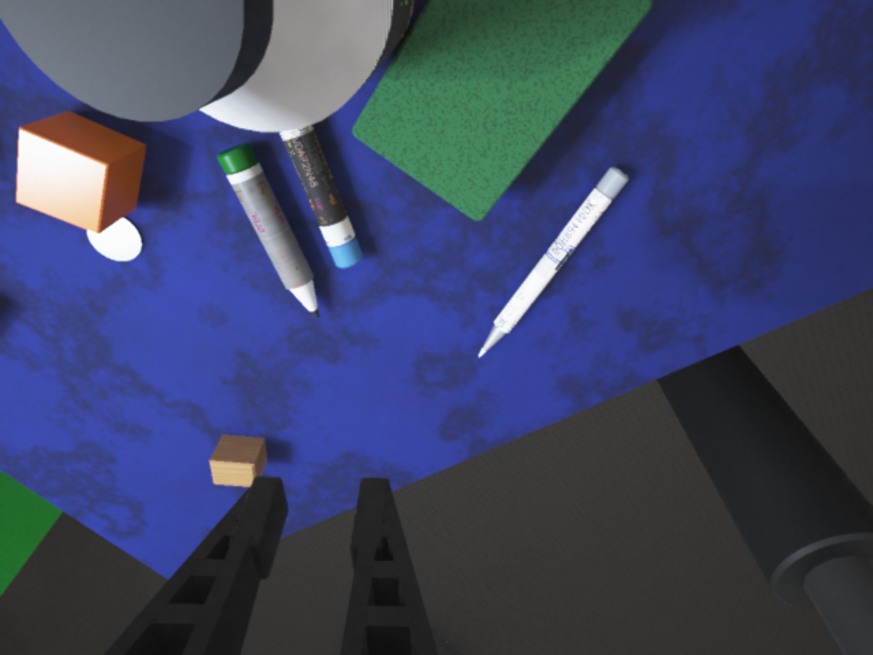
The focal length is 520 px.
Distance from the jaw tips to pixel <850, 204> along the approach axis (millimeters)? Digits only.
163
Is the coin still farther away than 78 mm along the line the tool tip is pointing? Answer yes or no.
Yes
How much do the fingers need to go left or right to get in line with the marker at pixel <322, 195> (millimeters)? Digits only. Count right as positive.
-28
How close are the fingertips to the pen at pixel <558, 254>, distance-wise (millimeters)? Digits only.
174
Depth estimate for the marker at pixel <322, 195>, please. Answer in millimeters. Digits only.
229
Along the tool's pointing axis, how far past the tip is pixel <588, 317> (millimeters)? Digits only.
163
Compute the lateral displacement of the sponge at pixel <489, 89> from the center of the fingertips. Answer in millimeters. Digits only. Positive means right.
+41
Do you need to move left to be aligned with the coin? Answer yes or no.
Yes
